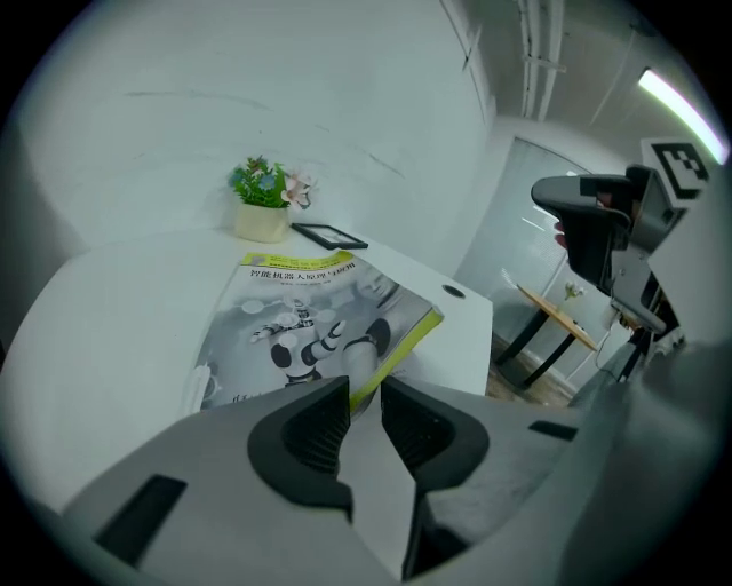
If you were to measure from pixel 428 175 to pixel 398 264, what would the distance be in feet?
2.824

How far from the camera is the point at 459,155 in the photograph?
107.3 cm

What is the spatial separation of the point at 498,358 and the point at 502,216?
5.649 feet

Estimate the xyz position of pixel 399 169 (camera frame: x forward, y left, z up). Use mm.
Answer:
(728, -166, 602)

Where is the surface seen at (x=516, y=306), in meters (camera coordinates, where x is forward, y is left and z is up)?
(1.849, -1.985, -0.166)

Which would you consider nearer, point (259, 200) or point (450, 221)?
point (259, 200)

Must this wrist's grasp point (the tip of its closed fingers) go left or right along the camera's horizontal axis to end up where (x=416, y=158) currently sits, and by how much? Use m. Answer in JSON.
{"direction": "right", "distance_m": 0.267}

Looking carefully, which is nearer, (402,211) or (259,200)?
(259,200)

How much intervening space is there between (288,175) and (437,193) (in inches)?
48.54

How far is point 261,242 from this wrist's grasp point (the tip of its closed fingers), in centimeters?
37.1

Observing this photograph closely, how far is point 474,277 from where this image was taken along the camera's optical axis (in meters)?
2.091

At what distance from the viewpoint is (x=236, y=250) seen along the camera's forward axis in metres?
0.277

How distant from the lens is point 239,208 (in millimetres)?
311

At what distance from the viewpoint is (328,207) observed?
1.907 ft

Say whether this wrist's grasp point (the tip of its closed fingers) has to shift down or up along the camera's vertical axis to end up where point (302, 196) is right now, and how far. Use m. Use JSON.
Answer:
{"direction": "up", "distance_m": 0.254}

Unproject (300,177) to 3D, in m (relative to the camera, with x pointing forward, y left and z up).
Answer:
(0.295, 0.130, 0.231)

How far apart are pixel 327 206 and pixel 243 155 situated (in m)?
0.321

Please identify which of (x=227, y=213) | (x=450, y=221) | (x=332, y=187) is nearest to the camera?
(x=227, y=213)

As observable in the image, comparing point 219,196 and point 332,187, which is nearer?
point 219,196

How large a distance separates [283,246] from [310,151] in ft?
1.046

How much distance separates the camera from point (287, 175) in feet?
0.909

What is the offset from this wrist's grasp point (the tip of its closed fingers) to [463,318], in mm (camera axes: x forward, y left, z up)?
(196, -182, 5)

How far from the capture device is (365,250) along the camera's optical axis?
0.511 m

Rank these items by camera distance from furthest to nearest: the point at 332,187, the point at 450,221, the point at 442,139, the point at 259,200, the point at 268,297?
the point at 450,221
the point at 442,139
the point at 332,187
the point at 259,200
the point at 268,297

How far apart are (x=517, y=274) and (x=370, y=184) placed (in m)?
2.206

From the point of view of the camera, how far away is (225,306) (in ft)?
0.497

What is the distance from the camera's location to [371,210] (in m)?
0.750
